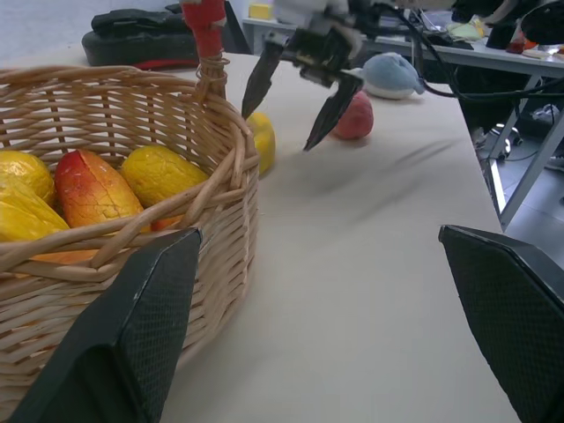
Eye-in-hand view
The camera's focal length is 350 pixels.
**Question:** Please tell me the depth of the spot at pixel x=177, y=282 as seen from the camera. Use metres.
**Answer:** 0.082 metres

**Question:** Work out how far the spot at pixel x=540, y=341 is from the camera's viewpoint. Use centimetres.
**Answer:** 6.3 centimetres

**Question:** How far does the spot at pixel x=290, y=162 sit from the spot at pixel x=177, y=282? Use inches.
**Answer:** 12.2 inches

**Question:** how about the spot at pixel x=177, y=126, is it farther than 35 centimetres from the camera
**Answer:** no

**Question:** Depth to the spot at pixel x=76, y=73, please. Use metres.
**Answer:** 0.243 metres

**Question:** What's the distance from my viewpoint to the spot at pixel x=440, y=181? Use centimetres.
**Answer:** 38.3 centimetres

